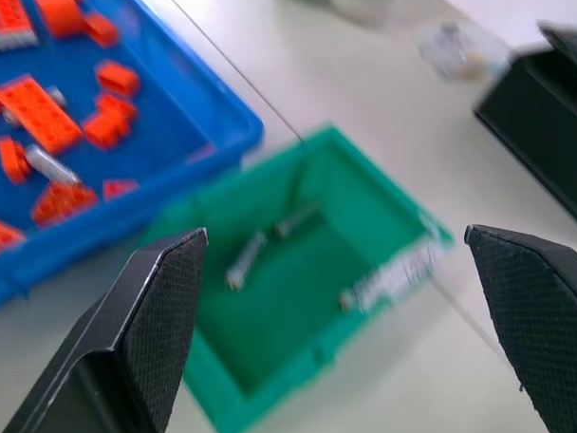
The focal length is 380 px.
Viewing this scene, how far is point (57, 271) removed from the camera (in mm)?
227

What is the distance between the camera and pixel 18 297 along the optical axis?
8.59 inches

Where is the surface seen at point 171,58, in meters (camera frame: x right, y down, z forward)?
(-0.097, -0.131, 0.307)

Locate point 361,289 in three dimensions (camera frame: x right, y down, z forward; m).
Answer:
(0.044, 0.044, 0.226)

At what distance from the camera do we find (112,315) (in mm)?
61

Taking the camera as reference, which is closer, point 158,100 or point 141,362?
point 141,362

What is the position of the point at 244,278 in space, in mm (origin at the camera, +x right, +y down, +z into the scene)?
(-31, 43, 261)

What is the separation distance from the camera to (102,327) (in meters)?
0.059

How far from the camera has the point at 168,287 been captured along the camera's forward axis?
7.3 centimetres

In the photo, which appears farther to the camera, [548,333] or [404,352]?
[404,352]

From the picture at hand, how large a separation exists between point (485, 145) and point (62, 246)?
0.424m

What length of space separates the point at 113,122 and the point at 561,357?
1.031ft

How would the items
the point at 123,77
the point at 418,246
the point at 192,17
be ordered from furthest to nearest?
1. the point at 192,17
2. the point at 123,77
3. the point at 418,246

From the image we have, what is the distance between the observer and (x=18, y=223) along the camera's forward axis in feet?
0.810

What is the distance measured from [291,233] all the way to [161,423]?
0.747ft

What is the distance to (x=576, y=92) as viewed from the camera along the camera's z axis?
364 mm

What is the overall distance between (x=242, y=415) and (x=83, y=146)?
23.3cm

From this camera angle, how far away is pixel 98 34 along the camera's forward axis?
0.354 m

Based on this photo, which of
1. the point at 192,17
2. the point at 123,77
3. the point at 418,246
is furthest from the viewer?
the point at 192,17

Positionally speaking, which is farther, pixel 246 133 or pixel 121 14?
pixel 121 14

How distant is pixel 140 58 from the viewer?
355mm

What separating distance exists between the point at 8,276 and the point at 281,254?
169 mm

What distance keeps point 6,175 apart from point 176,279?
0.262 m
